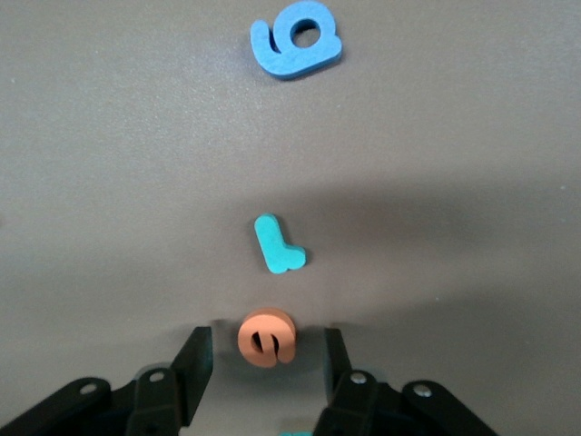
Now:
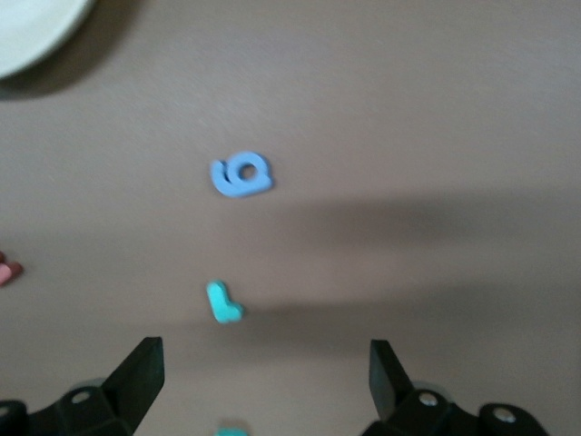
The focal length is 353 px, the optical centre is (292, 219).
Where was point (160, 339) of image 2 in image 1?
on the gripper
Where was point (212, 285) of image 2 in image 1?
[262, 222]
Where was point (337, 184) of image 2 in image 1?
[443, 44]
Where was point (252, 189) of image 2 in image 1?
[312, 61]
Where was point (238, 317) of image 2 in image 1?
[300, 264]
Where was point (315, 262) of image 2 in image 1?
[414, 173]
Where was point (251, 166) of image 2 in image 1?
[312, 23]
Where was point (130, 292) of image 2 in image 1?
[137, 243]
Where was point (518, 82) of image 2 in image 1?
out of view
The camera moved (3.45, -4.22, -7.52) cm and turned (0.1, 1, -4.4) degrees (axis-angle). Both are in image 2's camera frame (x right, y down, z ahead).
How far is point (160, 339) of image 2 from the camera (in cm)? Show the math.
Match in image 1: it moves with the camera, so can't triangulate
Estimated depth ≈ 14.8 cm
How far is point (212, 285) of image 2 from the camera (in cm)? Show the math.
Match in image 1: (262, 222)
Lens distortion: small
With the camera's turn undone = (262, 222) rotated by (-0.1, -1, 4.4) degrees = (256, 220)
Shift in y = 220 − 285 = -65 px
Pixels from centre = 220 − 219 = 1 px
Depth = (focal length × move down − pixels from centre × move ahead) / shift = (353 × (-4.22) − 1 × (-7.52)) / (-65) = (-1489.66 − (-7.52)) / (-65) = -1482.14 / (-65) = 22.8 cm
